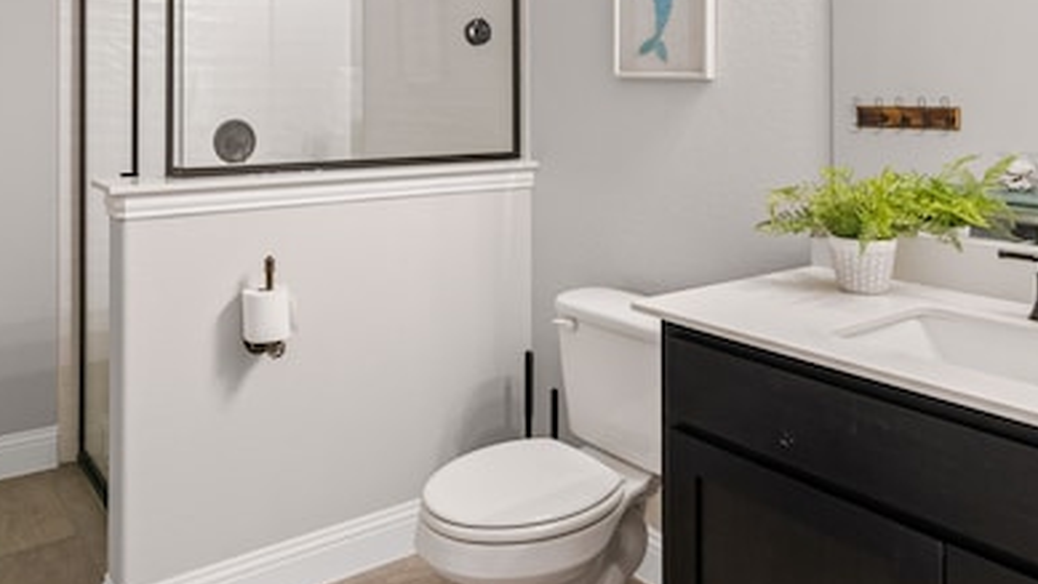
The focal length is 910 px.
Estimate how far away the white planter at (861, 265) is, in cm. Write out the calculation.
Edges: (826, 245), (897, 245)
Physical size ≈ 12.9 cm
Size in the image = 897 − 826 = 71 px
Distance from the camera = focal length × physical size ÷ size in the image = 910 × 12.9 ÷ 71 = 165.3 cm
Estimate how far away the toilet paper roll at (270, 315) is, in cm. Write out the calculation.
Edges: (267, 289), (267, 345)
Physical size ≈ 13.2 cm
Size in the image = 345 − 289 = 56 px
Distance from the camera = focal length × physical size ÷ size in the image = 910 × 13.2 ÷ 56 = 214.5 cm
